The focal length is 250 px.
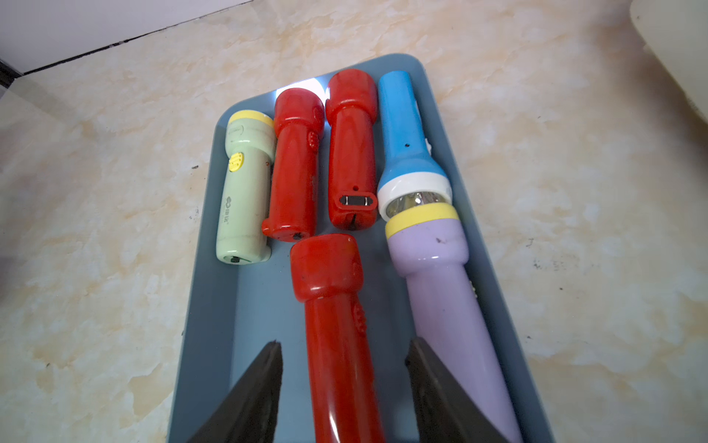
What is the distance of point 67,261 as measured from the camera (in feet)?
0.893

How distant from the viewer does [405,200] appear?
6.03 inches

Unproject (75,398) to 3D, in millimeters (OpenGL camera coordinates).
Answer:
(-224, -144, -205)

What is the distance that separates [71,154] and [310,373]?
0.469 m

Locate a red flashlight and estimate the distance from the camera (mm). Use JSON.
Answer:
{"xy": [325, 268], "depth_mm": 149}

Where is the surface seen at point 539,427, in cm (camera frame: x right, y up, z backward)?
(8.4, -8.6, -10.7)

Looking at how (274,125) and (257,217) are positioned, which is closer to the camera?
(257,217)

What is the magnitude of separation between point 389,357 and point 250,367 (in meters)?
0.111

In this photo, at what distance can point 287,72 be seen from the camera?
30.9 centimetres

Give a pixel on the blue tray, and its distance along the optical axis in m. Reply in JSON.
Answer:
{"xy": [214, 306], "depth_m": 0.181}

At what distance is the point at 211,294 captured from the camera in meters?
0.182

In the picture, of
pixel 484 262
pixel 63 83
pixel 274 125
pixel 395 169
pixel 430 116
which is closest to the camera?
pixel 484 262

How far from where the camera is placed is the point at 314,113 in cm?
21.4

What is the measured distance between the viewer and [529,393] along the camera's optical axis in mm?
111

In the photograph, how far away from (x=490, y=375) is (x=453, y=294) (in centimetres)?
3.7

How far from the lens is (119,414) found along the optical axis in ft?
0.628

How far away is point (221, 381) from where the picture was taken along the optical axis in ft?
0.558

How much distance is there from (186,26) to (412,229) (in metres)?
0.538

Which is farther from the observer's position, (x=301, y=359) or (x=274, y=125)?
(x=274, y=125)
